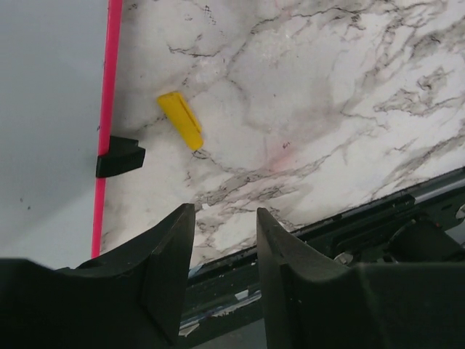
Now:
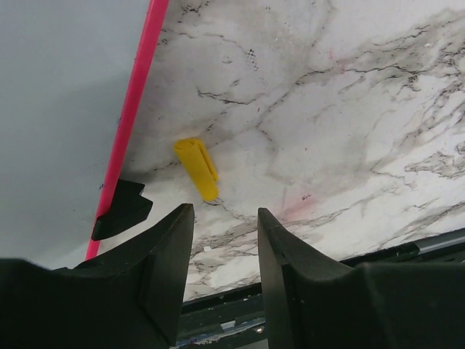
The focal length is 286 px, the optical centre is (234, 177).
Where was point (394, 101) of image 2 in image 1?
[344, 41]
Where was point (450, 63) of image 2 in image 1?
[386, 0]
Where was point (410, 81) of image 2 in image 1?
[354, 20]
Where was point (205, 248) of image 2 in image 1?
[204, 205]
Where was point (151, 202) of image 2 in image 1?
[144, 149]
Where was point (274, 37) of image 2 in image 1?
out of view
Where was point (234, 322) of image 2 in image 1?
[247, 291]
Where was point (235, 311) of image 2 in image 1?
[245, 278]
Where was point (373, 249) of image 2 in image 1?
[366, 199]
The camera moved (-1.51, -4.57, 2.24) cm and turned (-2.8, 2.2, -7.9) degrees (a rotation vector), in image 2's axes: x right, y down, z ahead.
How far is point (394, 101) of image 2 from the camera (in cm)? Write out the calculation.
In image 1: (344, 41)
Lens distortion: small
Corrected for the turn = (344, 41) rotated by (2.8, -2.2, 7.9) degrees = (353, 42)
Parallax in y = 42 - 101 = -59 px
Pixels from centre = 42 - 177 = -135 px
Depth = (focal length * move down - pixels from centre * move ahead) / parallax = (286 * (-4.57) - (-135) * 2.24) / (-59) = (-1307.02 - (-302.4)) / (-59) = -1004.62 / (-59) = 17.0 cm
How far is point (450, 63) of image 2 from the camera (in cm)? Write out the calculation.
In image 1: (386, 0)
Lens distortion: small
Corrected for the turn = (386, 0) rotated by (2.8, -2.2, 7.9) degrees = (400, 7)
Parallax in y = 7 - 63 = -56 px
Pixels from centre = 7 - 177 = -170 px
Depth = (focal length * move down - pixels from centre * move ahead) / parallax = (286 * (-4.57) - (-170) * 2.24) / (-56) = (-1307.02 - (-380.8)) / (-56) = -926.22 / (-56) = 16.5 cm
